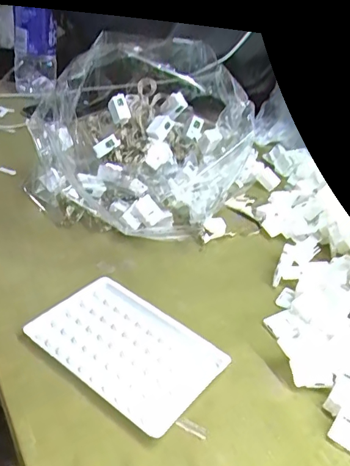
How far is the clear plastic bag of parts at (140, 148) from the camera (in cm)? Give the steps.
Edge pixels: (29, 132), (254, 132)
Physical span ≈ 23.7 cm
Span in the image = 254 - 29 = 225 px
Focal length ≈ 480 px
Depth = focal length * physical span / span in the image = 480 * 23.7 / 225 = 50.6 cm
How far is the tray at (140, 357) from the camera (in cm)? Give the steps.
Edge pixels: (60, 302), (189, 406)
Physical span ≈ 12.6 cm
Span in the image = sqrt((189 - 60)^2 + (406 - 302)^2) = 166 px
Depth = focal length * physical span / span in the image = 480 * 12.6 / 166 = 36.4 cm
